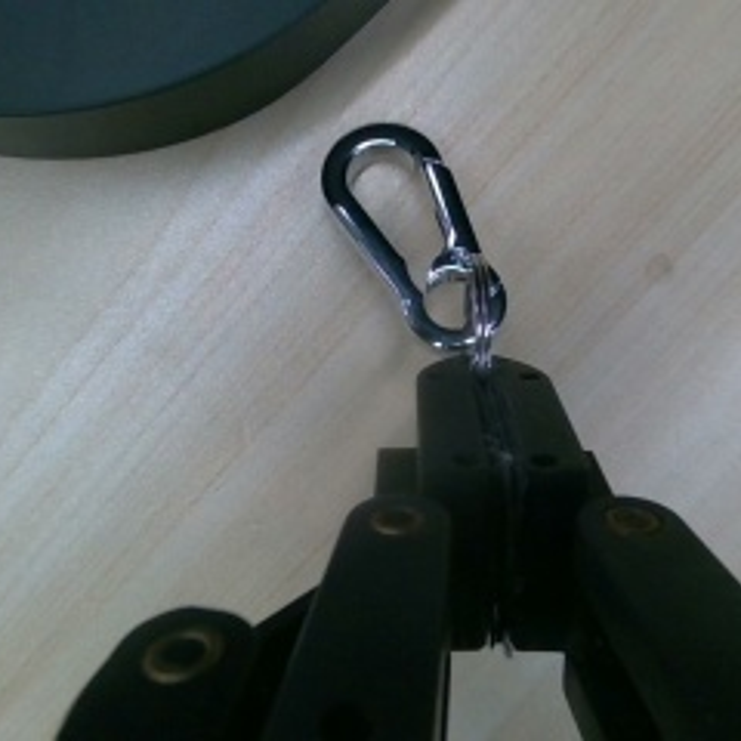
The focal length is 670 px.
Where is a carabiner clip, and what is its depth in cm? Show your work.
Pixel: (384, 137)
Edges: (374, 267), (464, 208)
Apparent size = √((464 - 374)² + (267 - 208)²) = 108 px
Real size ≈ 2.1 cm
Depth = focal length × real size / apparent size = 670 × 2.1 / 108 = 13.0 cm
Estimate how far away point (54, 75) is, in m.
0.122
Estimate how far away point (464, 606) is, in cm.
8.2
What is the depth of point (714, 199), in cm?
14.2
